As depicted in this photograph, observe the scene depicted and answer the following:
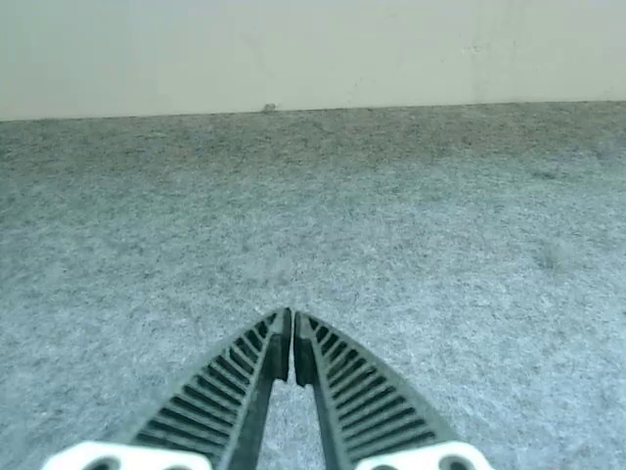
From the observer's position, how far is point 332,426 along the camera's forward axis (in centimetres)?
8.7

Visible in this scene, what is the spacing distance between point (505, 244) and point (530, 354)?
8.2 cm

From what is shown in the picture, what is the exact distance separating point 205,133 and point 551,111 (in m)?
0.32

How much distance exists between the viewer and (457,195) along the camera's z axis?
322 millimetres

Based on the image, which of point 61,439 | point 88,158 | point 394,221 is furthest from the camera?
point 88,158

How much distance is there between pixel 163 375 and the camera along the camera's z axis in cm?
21.4

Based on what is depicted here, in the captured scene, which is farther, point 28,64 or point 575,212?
point 28,64

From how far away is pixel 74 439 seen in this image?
0.19 m

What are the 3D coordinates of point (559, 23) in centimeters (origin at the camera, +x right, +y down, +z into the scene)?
(20.6, -18.5, 38.7)

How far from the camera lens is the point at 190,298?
0.817 feet

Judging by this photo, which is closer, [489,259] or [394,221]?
[489,259]

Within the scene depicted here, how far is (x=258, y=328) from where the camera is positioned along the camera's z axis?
0.400ft

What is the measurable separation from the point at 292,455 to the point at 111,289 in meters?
0.14

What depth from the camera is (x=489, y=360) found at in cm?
22.0

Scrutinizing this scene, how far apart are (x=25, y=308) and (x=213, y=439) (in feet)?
0.71

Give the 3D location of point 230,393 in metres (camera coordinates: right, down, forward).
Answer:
(-0.020, 0.033, 0.094)

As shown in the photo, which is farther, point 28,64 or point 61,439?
point 28,64

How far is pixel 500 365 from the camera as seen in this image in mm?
218

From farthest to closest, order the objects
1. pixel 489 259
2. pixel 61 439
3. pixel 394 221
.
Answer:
pixel 394 221 → pixel 489 259 → pixel 61 439

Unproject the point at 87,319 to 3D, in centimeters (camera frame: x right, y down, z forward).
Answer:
(-12.7, 4.5, 23.8)

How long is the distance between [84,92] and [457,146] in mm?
333

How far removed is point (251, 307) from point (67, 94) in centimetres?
29.6

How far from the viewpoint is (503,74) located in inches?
16.33
